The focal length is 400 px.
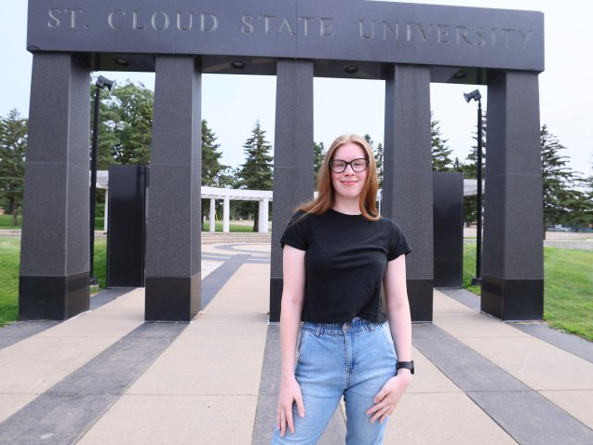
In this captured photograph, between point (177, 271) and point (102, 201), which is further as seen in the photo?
point (102, 201)

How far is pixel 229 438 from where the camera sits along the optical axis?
3.25 metres

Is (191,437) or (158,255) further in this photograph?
(158,255)

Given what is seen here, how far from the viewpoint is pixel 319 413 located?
5.84 ft

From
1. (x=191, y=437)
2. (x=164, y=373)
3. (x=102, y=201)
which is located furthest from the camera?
(x=102, y=201)

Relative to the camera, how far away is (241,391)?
4.14 meters

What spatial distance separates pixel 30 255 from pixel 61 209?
0.91 meters

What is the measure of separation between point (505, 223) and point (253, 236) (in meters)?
26.4

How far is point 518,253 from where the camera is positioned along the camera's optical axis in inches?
280

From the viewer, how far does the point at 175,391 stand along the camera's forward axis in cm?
415

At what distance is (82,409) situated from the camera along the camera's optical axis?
3790mm

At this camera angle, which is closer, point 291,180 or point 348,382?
point 348,382

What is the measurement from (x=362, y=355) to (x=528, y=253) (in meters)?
6.61

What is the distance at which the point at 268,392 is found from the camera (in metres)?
4.12

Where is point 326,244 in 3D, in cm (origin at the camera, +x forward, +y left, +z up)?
(182, -14, -10)

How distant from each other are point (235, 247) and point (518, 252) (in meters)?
19.8

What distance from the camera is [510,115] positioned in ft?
23.4

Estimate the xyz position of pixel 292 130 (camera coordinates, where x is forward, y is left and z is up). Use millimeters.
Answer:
(6913, 51, 1561)

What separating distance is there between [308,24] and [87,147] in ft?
15.3

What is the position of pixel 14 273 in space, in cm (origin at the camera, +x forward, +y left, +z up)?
(1096, 730, -132)

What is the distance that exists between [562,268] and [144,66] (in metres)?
13.3

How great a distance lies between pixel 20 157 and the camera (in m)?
41.3

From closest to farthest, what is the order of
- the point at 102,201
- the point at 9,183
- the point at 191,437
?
the point at 191,437
the point at 9,183
the point at 102,201
